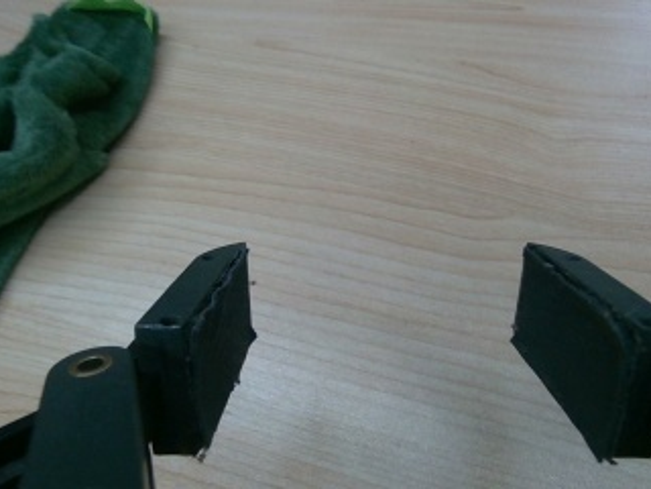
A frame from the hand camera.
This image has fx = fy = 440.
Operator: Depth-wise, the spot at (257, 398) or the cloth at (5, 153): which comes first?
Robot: It looks like the spot at (257, 398) is nearer.
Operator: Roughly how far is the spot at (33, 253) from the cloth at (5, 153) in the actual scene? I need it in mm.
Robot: My estimate is 41 millimeters.
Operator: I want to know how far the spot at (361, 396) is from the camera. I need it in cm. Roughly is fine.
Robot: Roughly 13 centimeters from the viewpoint.
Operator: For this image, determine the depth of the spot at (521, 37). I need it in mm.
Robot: The depth is 226 millimeters.
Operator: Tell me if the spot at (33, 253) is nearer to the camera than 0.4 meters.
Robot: Yes.
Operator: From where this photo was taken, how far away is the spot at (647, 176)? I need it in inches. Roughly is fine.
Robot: 7 inches or so.
